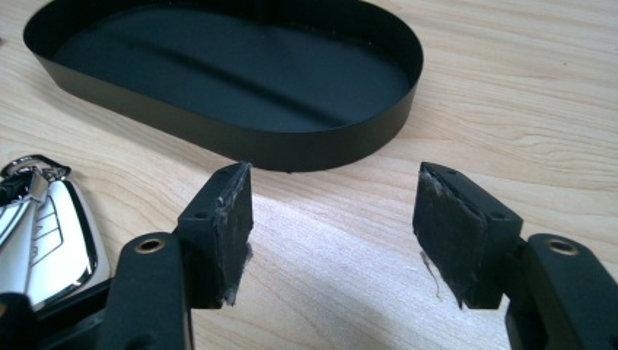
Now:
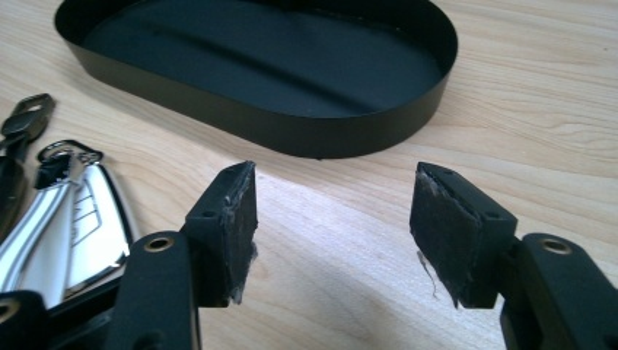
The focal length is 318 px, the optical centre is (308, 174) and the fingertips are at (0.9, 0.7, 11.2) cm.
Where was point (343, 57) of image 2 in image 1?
[316, 71]
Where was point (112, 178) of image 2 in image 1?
[79, 194]
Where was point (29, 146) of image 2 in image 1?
out of view
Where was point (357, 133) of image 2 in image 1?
[325, 147]
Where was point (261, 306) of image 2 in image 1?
[227, 322]
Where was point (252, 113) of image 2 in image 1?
[222, 127]
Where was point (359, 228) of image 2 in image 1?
[326, 241]
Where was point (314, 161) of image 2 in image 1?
[283, 174]
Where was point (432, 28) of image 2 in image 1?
[399, 42]
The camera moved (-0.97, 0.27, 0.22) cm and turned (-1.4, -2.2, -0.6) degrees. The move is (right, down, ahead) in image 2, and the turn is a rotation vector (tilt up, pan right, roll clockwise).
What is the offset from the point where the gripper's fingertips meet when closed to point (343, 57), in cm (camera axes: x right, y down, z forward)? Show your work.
Same point in image 1: (316, 71)
Lens distortion: small
With the camera's turn undone = (316, 71) rotated by (1.4, 2.2, 0.6) degrees = (329, 62)
Parallax in x = 329 − 343 = -14 px
Pixels from centre = 329 − 308 = 21 px
Depth = (focal length × move right − pixels from centre × move ahead) ÷ parallax = (318 × (-0.97) − 21 × 0.22) ÷ (-14) = (-308.46 − 4.62) ÷ (-14) = -313.08 ÷ (-14) = 22.4 cm
Right of the camera = (x − centre x) × depth ÷ focal length = (343 − 308) × 22.4 ÷ 318 = 2.5 cm
Down from the camera = (y − centre y) × depth ÷ focal length = (57 − 174) × 22.4 ÷ 318 = -8.2 cm
From the fingertips = (right, down, depth) − fingertips = (2.5, -8.2, 22.4) − (0.9, 0.7, 11.2) = (1.6, -8.9, 11.2) cm
Between the fingers? no
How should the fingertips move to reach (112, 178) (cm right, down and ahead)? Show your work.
Same point in image 1: (79, 194)
Lens distortion: small, but the parallax is too slight for a reliable depth
Estimated depth ≈ 15.7 cm
Right of the camera = (x − centre x) × depth ÷ focal length = (112 − 308) × 15.7 ÷ 318 = -9.7 cm
Down from the camera = (y − centre y) × depth ÷ focal length = (178 − 174) × 15.7 ÷ 318 = 0.2 cm
From the fingertips = (right, down, depth) − fingertips = (-9.7, 0.2, 15.7) − (0.9, 0.7, 11.2) = (-10.6, -0.5, 4.5) cm
Between the fingers? no
